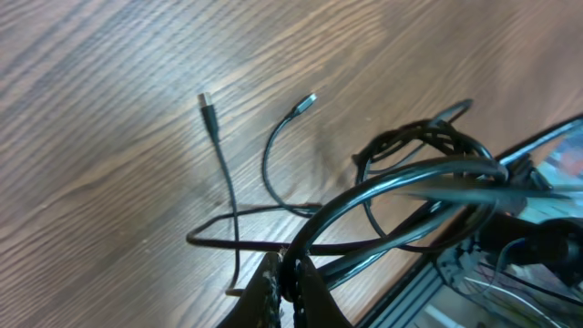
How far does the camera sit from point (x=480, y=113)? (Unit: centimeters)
44.8
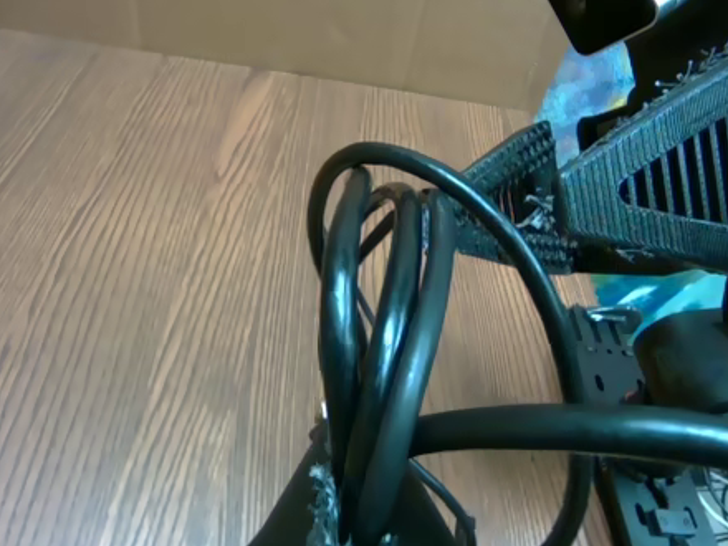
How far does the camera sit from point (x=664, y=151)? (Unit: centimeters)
12.6
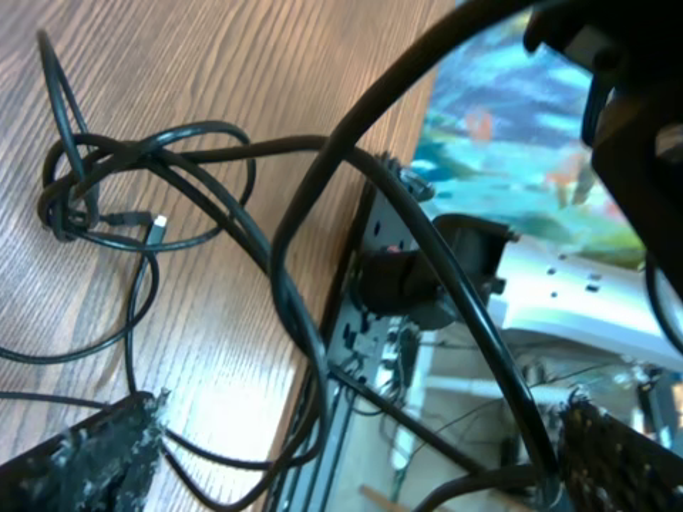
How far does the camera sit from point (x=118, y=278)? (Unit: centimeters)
33.5
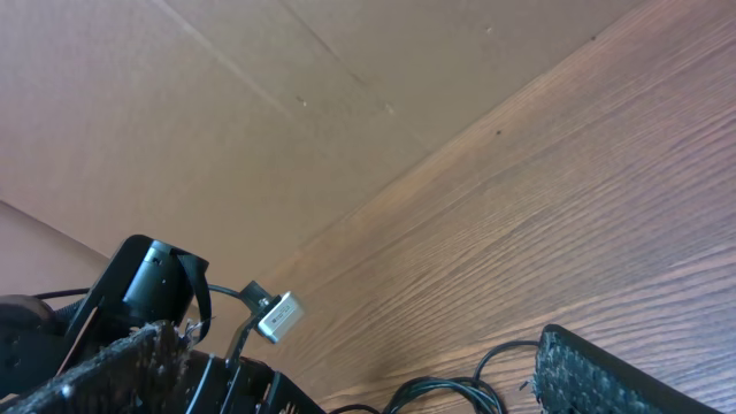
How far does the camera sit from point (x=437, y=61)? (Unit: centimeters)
58.1
